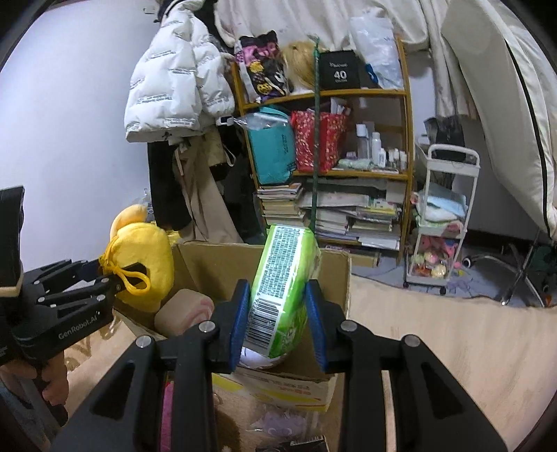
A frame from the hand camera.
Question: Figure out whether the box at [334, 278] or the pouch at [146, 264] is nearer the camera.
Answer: The pouch.

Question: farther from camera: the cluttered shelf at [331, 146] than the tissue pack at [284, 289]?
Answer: Yes.

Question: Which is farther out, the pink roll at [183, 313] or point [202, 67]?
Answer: Point [202, 67].

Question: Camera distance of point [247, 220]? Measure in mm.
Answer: 1153 millimetres.

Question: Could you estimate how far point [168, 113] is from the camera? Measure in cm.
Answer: 57.6 centimetres.

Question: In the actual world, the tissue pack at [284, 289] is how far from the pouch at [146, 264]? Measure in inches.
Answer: 5.7 inches.

